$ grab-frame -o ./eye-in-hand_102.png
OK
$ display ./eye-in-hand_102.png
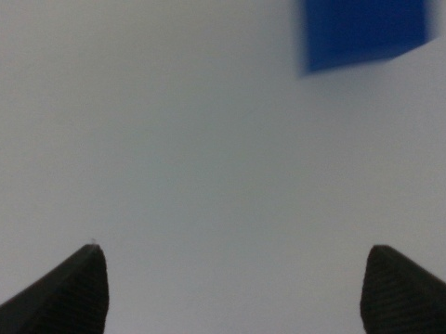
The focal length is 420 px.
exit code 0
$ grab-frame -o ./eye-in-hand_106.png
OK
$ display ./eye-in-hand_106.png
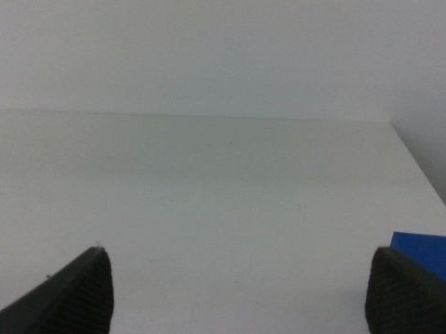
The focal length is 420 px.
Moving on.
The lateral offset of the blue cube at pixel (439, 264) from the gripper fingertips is one hundred forty millimetres to the right.
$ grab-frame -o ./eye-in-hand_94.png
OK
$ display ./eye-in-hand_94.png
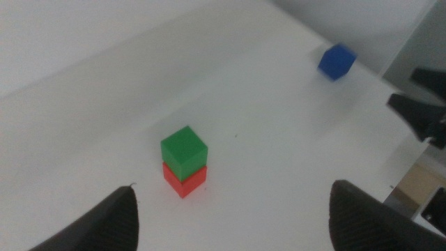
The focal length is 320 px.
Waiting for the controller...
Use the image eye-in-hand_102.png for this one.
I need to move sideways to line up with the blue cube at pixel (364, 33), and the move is sixty-one millimetres to the right.
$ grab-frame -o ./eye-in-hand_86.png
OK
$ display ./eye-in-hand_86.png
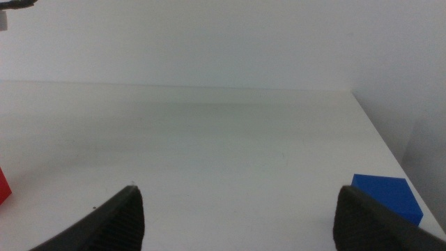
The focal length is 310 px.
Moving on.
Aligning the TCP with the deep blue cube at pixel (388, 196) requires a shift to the right.
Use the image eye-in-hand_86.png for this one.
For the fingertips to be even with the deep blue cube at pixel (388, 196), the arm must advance one hundred forty-three millimetres.
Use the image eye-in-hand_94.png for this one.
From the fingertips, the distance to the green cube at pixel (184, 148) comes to three hundred twenty-two millimetres.
